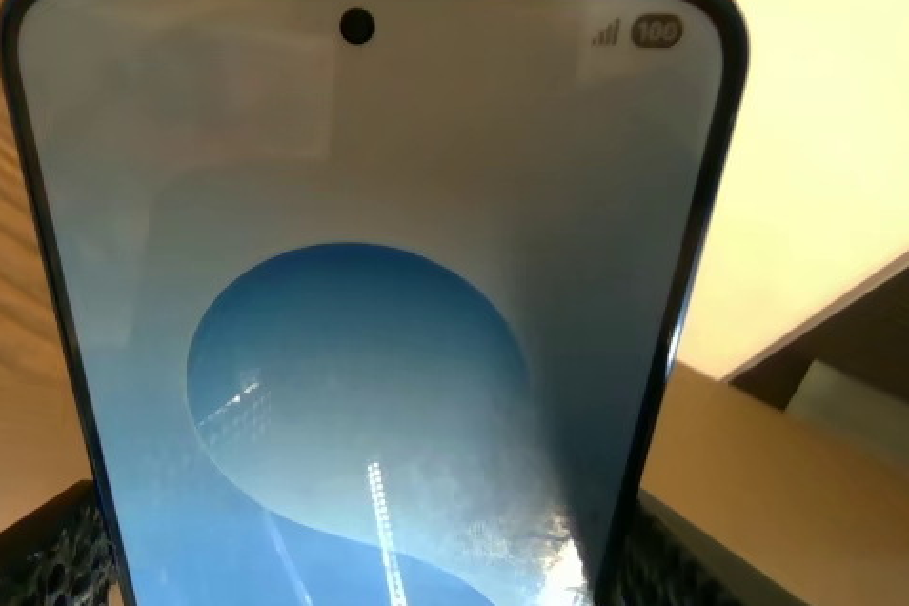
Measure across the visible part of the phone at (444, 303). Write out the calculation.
Real size ≈ 7.3 cm
Edge pixels: (54, 303), (683, 303)
Apparent size = 683 − 54 = 629 px
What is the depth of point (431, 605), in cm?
9.0
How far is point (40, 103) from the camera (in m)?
0.064
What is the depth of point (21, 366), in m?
0.309
